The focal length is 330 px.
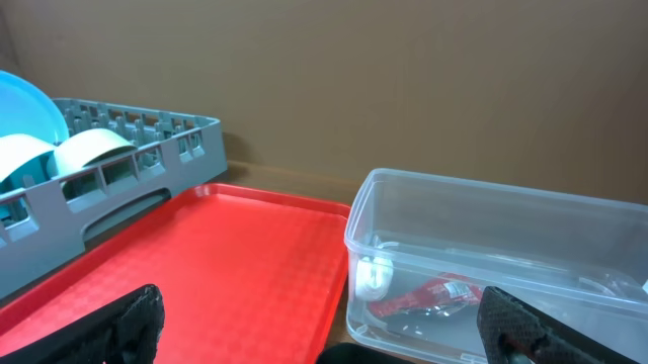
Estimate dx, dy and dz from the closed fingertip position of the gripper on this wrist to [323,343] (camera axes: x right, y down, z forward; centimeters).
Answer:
(0.3, 11.1, 19.9)

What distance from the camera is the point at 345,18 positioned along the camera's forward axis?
0.538 metres

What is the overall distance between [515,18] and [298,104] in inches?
14.48

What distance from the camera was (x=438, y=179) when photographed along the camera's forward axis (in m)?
0.401

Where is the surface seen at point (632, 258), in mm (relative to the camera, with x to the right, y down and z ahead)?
(348, 86, 364)

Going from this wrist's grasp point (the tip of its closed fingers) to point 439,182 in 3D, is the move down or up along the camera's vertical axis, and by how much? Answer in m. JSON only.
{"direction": "up", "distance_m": 0.033}

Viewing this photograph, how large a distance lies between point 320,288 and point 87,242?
309 mm

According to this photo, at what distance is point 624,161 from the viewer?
0.487 metres

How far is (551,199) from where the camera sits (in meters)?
0.373

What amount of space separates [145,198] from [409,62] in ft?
1.526

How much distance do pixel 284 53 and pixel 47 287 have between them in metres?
0.479

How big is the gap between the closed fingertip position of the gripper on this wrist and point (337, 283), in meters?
0.286

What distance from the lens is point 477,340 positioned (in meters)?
0.282

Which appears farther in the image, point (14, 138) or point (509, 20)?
point (509, 20)

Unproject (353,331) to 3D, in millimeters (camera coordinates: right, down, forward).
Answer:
(31, 142, 309)

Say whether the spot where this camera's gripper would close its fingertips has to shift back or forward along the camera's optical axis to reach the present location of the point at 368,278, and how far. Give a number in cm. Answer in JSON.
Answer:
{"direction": "forward", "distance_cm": 21.2}

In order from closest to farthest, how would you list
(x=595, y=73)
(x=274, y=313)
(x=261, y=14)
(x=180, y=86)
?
1. (x=274, y=313)
2. (x=595, y=73)
3. (x=261, y=14)
4. (x=180, y=86)

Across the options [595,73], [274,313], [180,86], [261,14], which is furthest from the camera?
[180,86]

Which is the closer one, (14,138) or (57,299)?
(57,299)

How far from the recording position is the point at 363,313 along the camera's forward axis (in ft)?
1.047

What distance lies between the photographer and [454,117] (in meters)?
0.541

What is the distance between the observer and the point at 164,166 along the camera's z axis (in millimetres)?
513

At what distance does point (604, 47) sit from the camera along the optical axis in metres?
0.445

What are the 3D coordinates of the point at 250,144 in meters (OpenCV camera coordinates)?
(-0.147, -0.077, 0.688)

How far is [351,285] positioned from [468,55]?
0.399 meters

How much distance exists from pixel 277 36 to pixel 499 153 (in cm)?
43.0

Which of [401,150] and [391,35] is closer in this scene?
[391,35]
